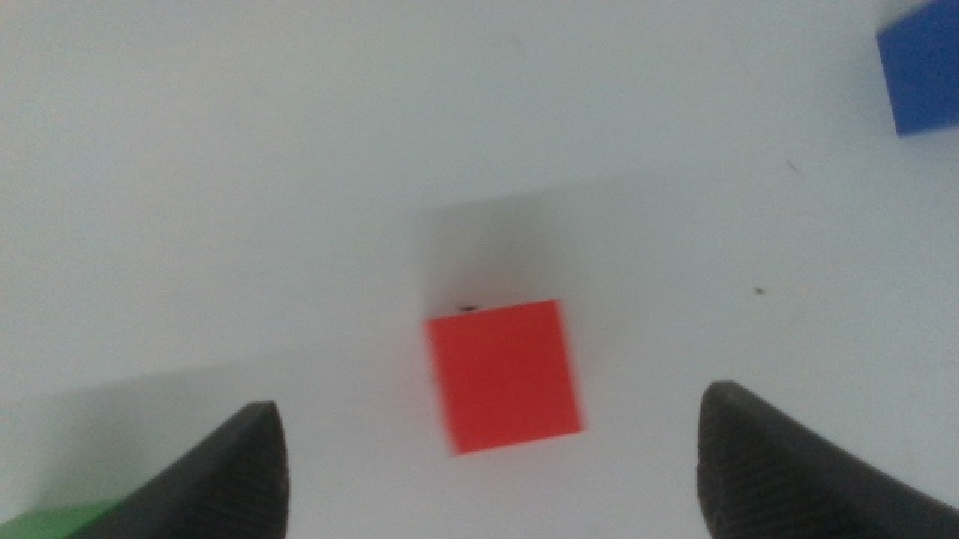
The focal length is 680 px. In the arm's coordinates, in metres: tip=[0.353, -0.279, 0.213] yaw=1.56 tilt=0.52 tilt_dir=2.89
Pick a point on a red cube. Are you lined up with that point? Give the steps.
Red cube: at (501, 358)
Going straight down, the gripper lands at: (452, 394)
Error right in the picture: about 0.018 m
Error up in the picture: about 0.012 m
Picture right, in the arm's axes = (cos(yaw), sin(yaw)) = (cos(1.56), sin(1.56)) = (0.011, 1.000)
Picture up, in the arm's axes = (-sin(yaw), cos(yaw)) = (-1.000, 0.011)
Move = error right * picture right + error up * picture up = 0.018 * (0.011, 1.000) + 0.012 * (-1.000, 0.011) = (-0.012, 0.018) m
Goal = tip + move = (0.353, -0.279) + (-0.012, 0.018) = (0.341, -0.261) m
Distance to move = sqrt((-0.012)^2 + 0.018^2) = 0.022 m
Lined up (within 0.02 m)? 0.022 >= 0.02, so no
